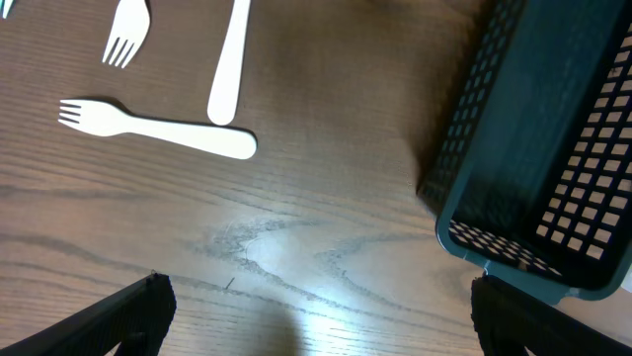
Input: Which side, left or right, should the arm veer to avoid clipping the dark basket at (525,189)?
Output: Left.
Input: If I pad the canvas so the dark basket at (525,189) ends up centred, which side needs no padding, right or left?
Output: Left.
